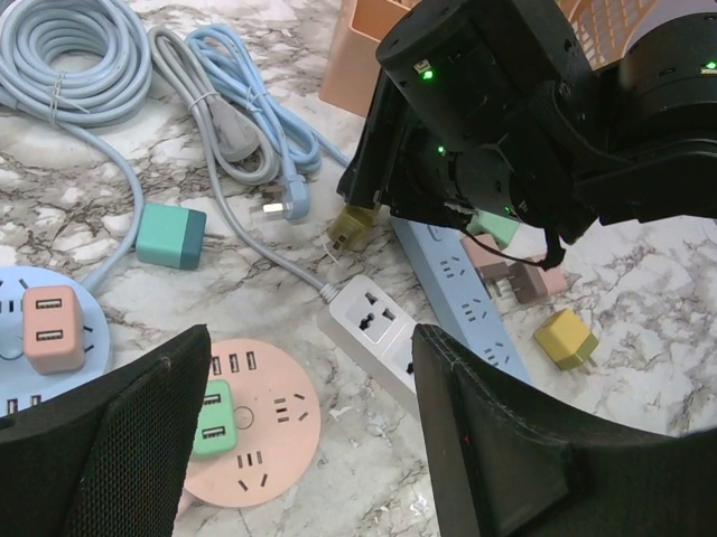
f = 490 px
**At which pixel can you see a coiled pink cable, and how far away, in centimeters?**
Can't see any coiled pink cable.

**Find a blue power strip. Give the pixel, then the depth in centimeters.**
x=461, y=291, 42.8 centimeters

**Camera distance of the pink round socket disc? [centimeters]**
31.8

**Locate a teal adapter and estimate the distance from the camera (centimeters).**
x=170, y=236, 34.6 centimeters

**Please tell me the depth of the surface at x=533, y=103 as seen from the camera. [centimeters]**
21.7

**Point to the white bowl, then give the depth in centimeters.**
No white bowl visible.

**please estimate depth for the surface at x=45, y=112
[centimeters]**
35.0

